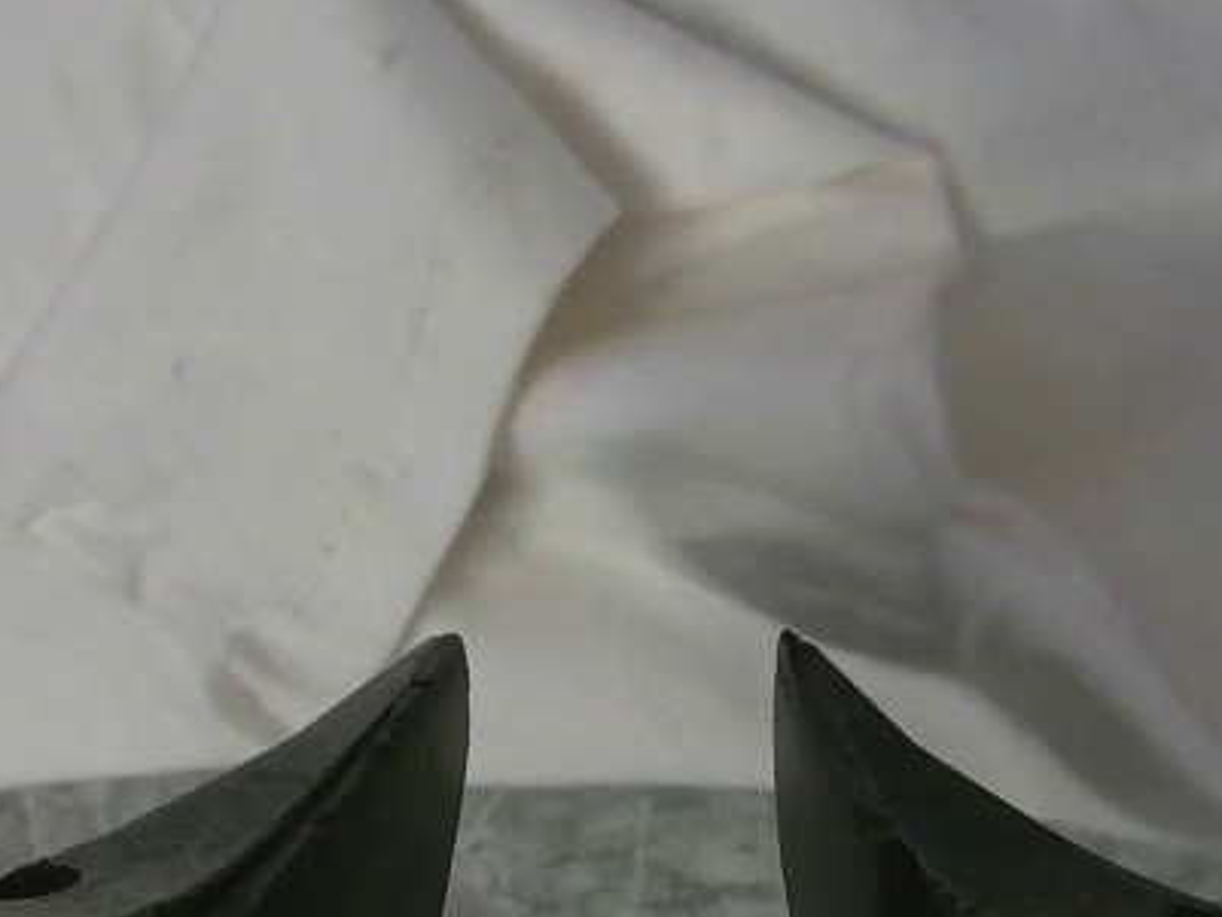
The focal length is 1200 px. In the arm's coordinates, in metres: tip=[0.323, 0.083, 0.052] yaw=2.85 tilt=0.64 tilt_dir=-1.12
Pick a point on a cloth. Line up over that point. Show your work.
Cloth: at (1004, 245)
Where the gripper would land: (743, 550)
Offset right in the image ≈ 0.034 m
Offset up in the image ≈ 0.048 m
Image right, in the arm's axes = (cos(yaw), sin(yaw)) = (cos(2.85), sin(2.85)) = (-0.958, 0.287)
Image up, in the arm's axes = (-sin(yaw), cos(yaw)) = (-0.287, -0.958)
Move = offset right × image right + offset up × image up = 0.034 × (-0.958, 0.287) + 0.048 × (-0.287, -0.958) = (-0.046, -0.036) m
Target = tip + move = (0.323, 0.083) + (-0.046, -0.036) = (0.277, 0.047) m
Distance to move = √((-0.046)² + (-0.036)²) = 0.058 m
Lined up to begin with (within 0.02 m)? 0.058 ≥ 0.02, so no
